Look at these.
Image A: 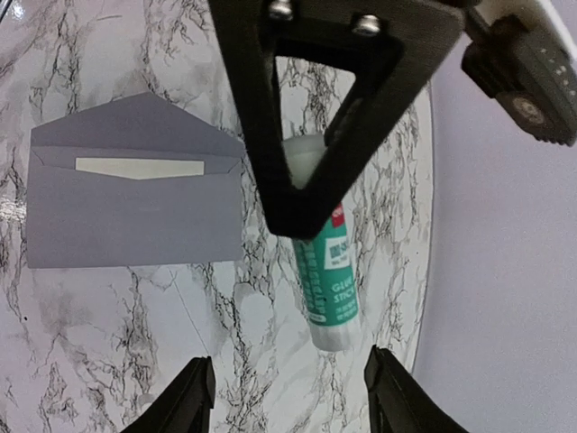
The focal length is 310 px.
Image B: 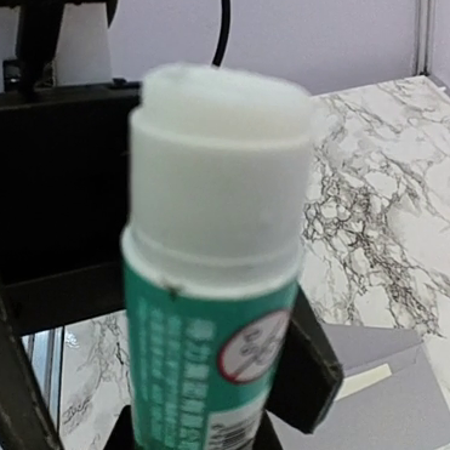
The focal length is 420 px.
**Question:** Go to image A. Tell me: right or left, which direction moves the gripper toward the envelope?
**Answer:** left

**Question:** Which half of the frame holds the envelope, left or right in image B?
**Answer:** right

